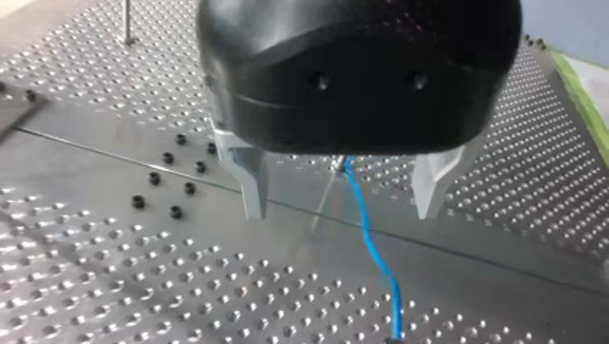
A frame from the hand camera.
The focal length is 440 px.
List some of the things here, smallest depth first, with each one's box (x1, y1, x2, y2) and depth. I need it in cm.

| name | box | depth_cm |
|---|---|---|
| small black screw | [132, 195, 145, 209] | 34.6 |
| small black screw | [169, 205, 182, 219] | 35.4 |
| small black screw | [184, 182, 197, 195] | 37.1 |
| metal rod | [122, 0, 134, 46] | 52.5 |

